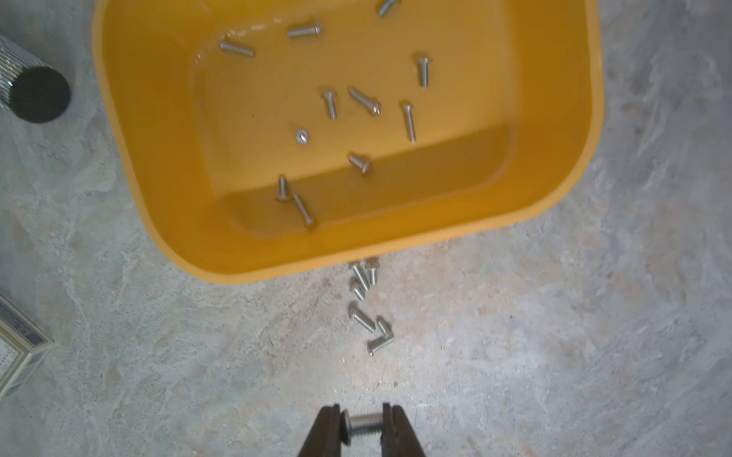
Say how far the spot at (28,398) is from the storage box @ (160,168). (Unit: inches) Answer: distance from the spot at (28,398) to the storage box @ (160,168) is roughly 9.9 in
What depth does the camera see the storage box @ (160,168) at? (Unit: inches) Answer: From the lens, the storage box @ (160,168) is about 7.1 in away.
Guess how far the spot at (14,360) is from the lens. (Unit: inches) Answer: The photo places the spot at (14,360) at a depth of 9.2 in.
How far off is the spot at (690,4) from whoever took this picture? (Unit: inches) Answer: From the viewpoint of this photo, the spot at (690,4) is 7.5 in away.
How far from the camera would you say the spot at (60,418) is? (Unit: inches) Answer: In this image, the depth of the spot at (60,418) is roughly 10.2 in.
